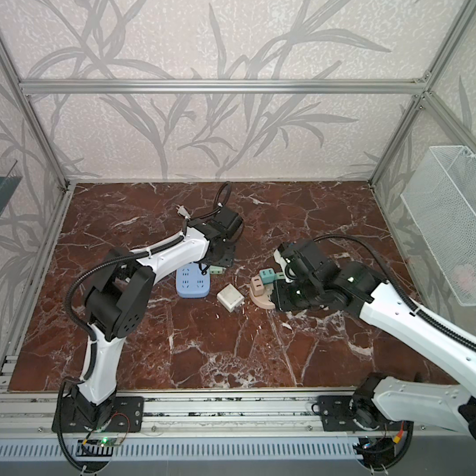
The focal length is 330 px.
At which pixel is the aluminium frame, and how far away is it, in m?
(134, 415), 0.745 m
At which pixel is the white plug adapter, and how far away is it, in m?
(230, 296), 0.915 m
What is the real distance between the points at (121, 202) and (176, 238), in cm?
61.0
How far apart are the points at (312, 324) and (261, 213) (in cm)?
40.9
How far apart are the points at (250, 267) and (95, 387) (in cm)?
54.8
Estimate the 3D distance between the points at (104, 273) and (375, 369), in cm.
72.2
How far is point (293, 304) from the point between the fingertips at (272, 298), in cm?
10.7
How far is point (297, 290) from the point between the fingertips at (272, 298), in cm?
13.5
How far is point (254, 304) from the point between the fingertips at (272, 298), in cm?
15.7
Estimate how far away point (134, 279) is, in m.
0.519
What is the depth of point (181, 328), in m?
0.884
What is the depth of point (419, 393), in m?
0.558
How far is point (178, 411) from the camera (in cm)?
76.9
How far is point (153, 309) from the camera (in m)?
0.919
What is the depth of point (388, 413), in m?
0.620
